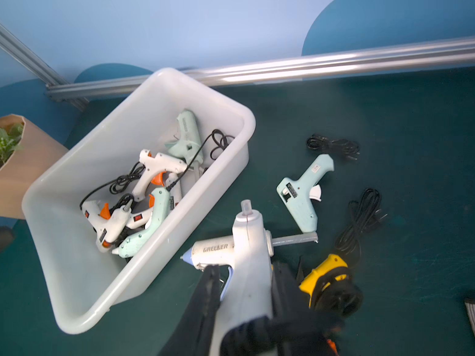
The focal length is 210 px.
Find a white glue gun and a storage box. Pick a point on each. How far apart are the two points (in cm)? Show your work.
White glue gun: pixel (163, 163), depth ≈ 45.8 cm
Storage box: pixel (92, 280), depth ≈ 33.1 cm
Gap in the image plane ≈ 19.0 cm
Depth gap = 45.8 - 33.1 = 12.7 cm
Total distance = sqrt(gap in the image plane^2 + depth gap^2) = sqrt(19.0^2 + 12.7^2) = 22.9 cm
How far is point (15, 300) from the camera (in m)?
0.447
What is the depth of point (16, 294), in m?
0.453
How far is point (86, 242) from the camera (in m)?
0.393
